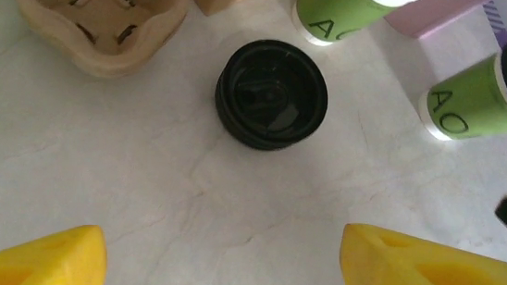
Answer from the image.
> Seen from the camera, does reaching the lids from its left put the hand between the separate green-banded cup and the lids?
no
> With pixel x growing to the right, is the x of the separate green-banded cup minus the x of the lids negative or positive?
positive
